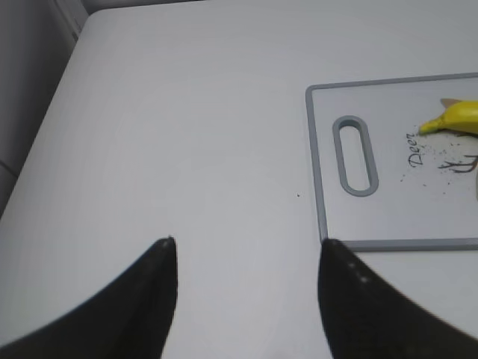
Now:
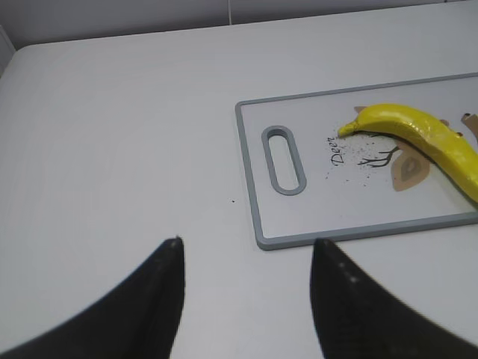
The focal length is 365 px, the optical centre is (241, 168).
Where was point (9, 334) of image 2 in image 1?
hidden
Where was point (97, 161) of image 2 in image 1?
[167, 140]
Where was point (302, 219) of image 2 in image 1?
[370, 224]
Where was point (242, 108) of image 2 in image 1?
[313, 92]
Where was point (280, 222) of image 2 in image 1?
[346, 224]
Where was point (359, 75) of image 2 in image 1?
[450, 60]
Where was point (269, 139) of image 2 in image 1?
[340, 130]
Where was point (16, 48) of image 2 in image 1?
[88, 13]
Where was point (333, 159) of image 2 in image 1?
[411, 160]
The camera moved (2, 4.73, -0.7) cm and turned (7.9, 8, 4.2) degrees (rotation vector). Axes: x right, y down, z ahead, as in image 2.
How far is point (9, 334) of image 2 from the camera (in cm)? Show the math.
In image 1: hidden, so can't triangulate
Depth by eye ≈ 33.6 cm
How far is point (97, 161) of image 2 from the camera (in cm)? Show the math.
In image 1: (167, 140)
Lens distortion: small
With the camera's turn undone = (167, 140) rotated by (-7.9, -8, -4.2) degrees = (112, 198)
Disparity in y = 198 - 161 = 37 px
Pixels from centre = 198 - 168 = 30 px
Depth = (focal length · move down - pixels from centre · move ahead) / disparity = (365 · 4.73 - 30 · (-0.7)) / 37 = (1726.45 - (-21)) / 37 = 1747.45 / 37 = 47.2 cm
